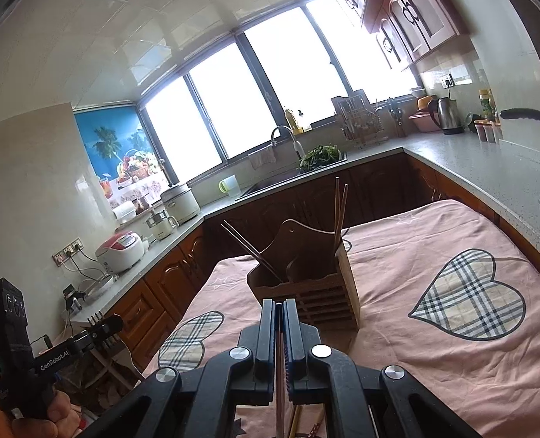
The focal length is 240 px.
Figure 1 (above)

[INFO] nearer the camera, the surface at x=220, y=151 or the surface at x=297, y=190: The surface at x=297, y=190.
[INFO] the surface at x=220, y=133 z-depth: 2.23 metres.
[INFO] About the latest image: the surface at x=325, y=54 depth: 1.68 metres.
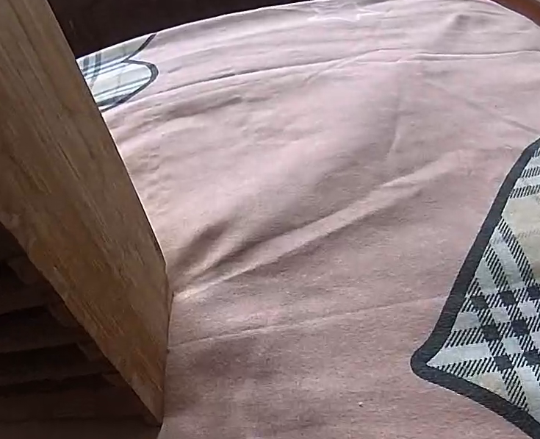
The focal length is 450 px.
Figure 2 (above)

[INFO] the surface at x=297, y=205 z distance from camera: 0.19 metres.
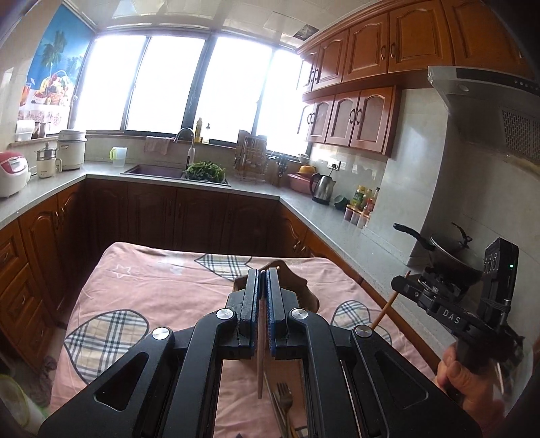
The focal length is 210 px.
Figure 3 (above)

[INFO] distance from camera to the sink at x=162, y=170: 1.51 metres.
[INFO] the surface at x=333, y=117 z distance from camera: 1.33 metres.
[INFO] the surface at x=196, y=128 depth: 1.64 metres.
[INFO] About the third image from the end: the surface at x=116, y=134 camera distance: 1.88 metres.
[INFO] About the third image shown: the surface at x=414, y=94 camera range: 0.70 metres.
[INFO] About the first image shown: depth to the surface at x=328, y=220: 1.46 metres.
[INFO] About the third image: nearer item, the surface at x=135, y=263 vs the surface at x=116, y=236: The surface at x=135, y=263.
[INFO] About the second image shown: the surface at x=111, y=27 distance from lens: 1.06 metres.
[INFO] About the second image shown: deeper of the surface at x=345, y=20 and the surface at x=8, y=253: The surface at x=345, y=20.
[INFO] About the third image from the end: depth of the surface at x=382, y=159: 1.22 metres.
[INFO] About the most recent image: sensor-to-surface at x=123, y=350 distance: 0.26 metres.
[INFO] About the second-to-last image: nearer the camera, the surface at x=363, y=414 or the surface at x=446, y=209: The surface at x=363, y=414.
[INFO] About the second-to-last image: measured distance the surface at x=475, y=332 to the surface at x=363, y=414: 0.05 metres.
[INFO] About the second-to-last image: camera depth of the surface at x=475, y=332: 0.14 metres.
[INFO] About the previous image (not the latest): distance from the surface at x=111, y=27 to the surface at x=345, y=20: 0.91 metres.
